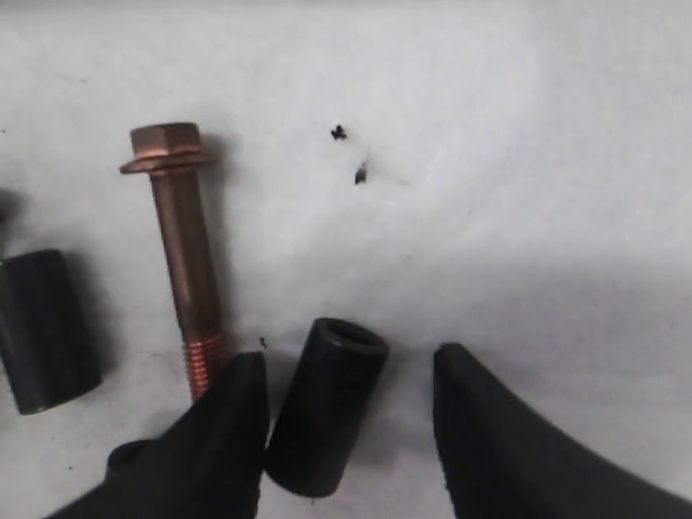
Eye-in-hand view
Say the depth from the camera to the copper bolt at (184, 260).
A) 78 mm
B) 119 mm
B)
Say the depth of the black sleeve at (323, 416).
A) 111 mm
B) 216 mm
A)
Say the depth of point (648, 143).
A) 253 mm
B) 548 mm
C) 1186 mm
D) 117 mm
D)
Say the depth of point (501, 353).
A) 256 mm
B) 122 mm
B)
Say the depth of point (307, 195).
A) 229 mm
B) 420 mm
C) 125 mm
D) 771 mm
C)
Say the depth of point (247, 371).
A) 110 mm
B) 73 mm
A)
